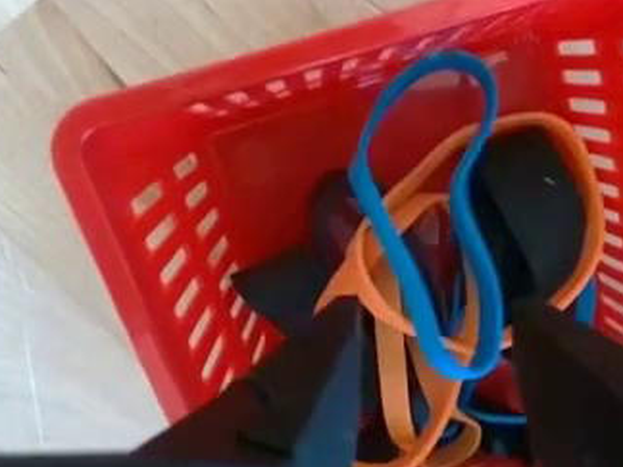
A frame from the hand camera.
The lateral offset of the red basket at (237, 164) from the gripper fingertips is 4.7 cm to the left.
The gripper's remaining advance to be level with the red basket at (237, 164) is 5.2 cm.
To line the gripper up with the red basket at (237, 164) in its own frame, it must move 1.4 cm up.
